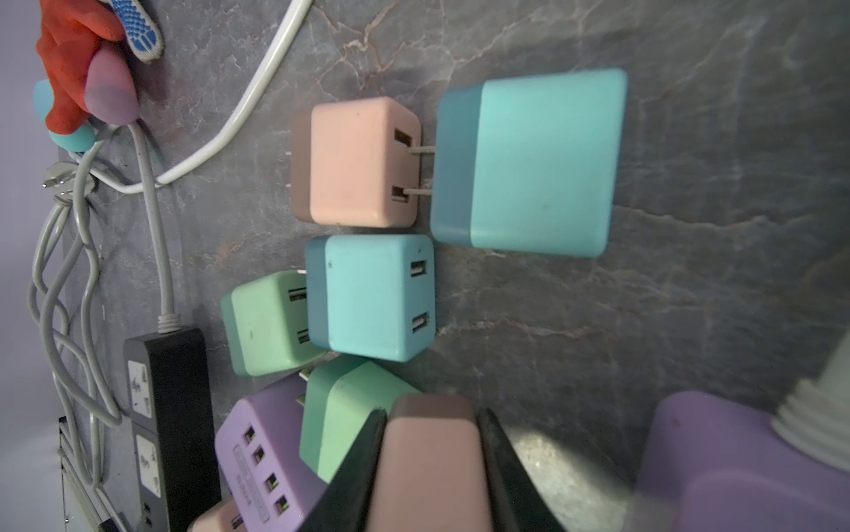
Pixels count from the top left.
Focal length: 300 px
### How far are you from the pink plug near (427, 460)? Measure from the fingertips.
approx. 2.3 centimetres

